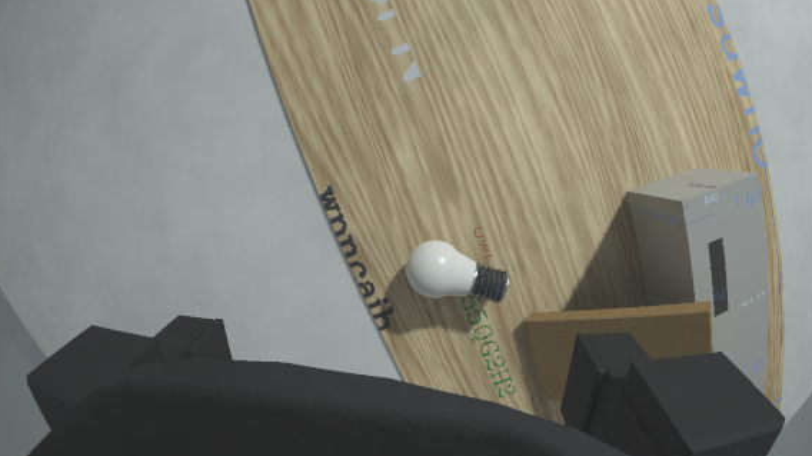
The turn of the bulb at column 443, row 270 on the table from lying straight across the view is 15 deg.
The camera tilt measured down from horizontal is 80 deg.
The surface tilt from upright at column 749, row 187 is 90 deg.
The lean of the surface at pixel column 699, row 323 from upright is 52 deg.
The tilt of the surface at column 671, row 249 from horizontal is 90 deg.
